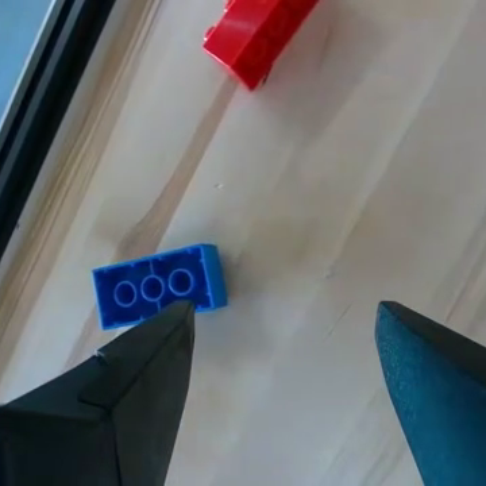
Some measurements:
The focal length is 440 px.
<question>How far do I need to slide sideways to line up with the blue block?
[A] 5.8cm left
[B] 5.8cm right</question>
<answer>A</answer>
